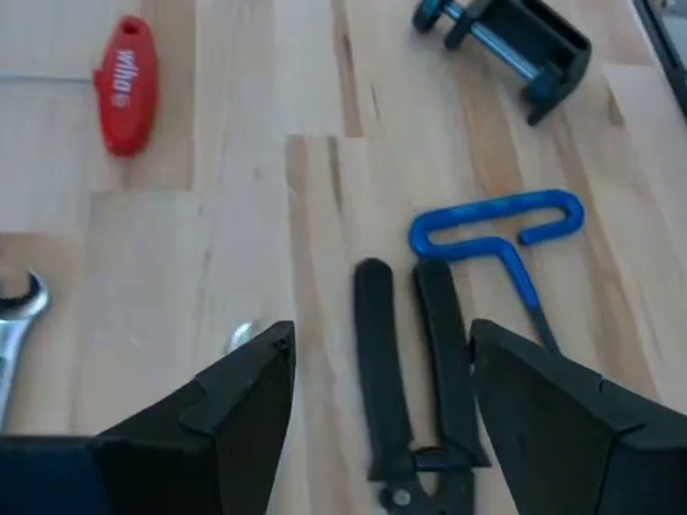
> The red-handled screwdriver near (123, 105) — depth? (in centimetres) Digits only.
20.9
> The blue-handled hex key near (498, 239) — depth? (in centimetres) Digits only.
23.4
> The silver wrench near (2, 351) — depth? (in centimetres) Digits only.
17.1
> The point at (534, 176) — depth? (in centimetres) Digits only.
26.3
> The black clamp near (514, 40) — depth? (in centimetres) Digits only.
27.4
